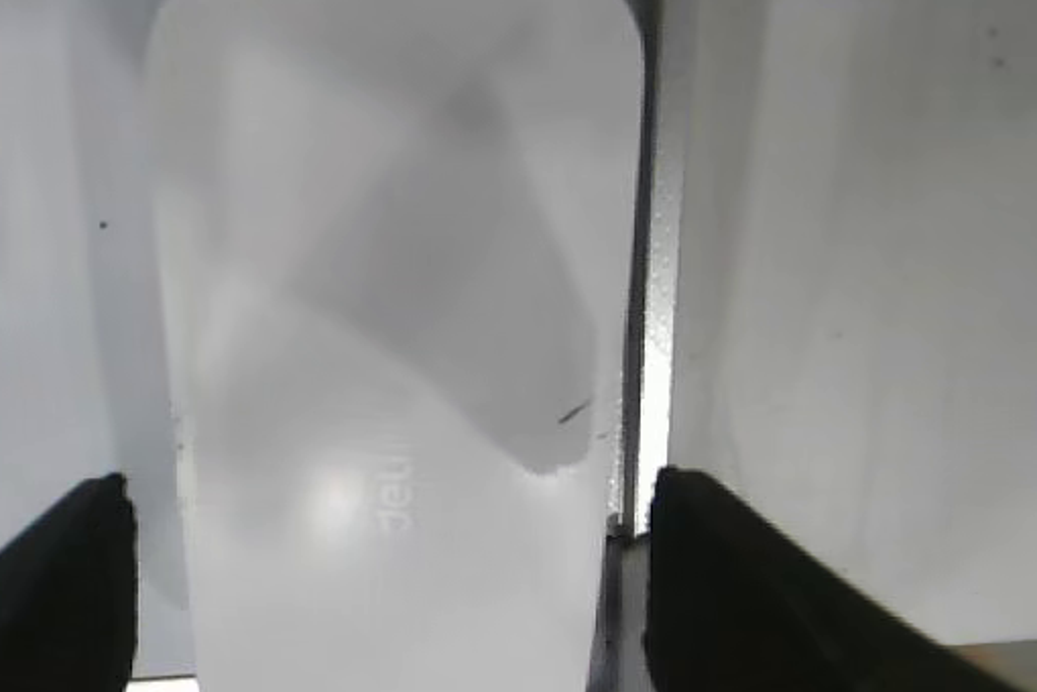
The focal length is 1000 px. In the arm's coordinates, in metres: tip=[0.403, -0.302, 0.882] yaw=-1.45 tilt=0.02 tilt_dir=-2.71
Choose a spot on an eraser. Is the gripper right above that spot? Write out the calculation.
Eraser: at (393, 357)
Going straight down, the gripper lands at: (382, 417)
Offset right in the image ≈ 0.001 m
Offset up in the image ≈ 0.010 m
Image right, in the arm's axes = (cos(yaw), sin(yaw)) = (cos(-1.45), sin(-1.45)) = (0.121, -0.993)
Image up, in the arm's axes = (-sin(yaw), cos(yaw)) = (0.993, 0.121)
Move = offset right × image right + offset up × image up = 0.001 × (0.121, -0.993) + 0.010 × (0.993, 0.121) = (0.010, 0.000) m
Goal = tip + move = (0.403, -0.302) + (0.010, 0.000) = (0.413, -0.302) m
Distance to move = √(0.010² + 0.000²) = 0.010 m
Lined up (within 0.02 m)? 0.010 < 0.02, so yes
